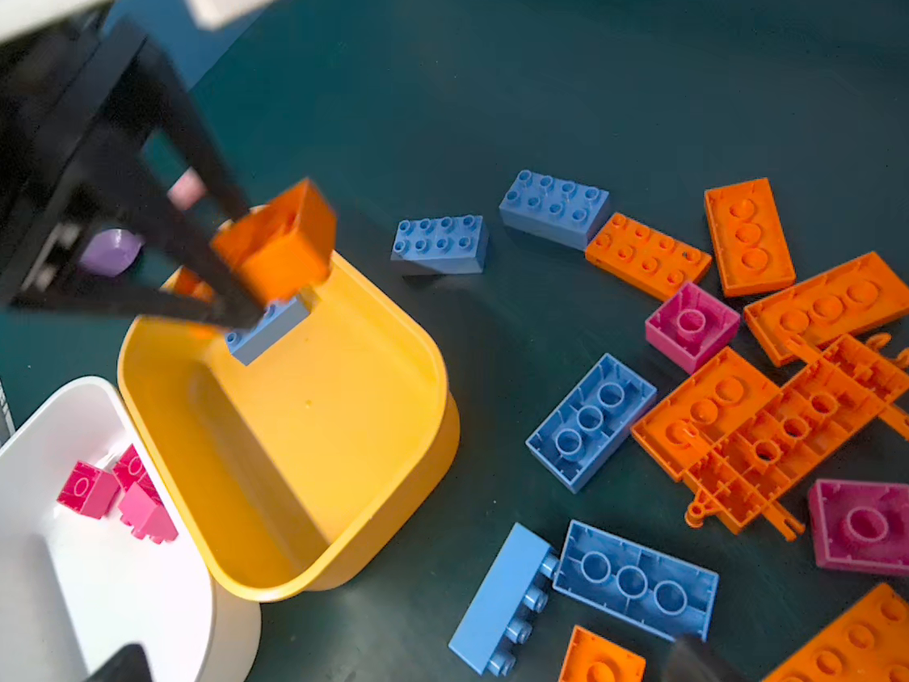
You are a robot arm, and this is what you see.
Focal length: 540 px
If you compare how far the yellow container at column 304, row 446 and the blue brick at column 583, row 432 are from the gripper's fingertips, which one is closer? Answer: the blue brick
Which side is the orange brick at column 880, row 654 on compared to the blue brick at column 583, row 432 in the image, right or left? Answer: right
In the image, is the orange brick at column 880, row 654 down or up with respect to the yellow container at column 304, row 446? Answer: down
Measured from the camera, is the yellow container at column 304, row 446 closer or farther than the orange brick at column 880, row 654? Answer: farther
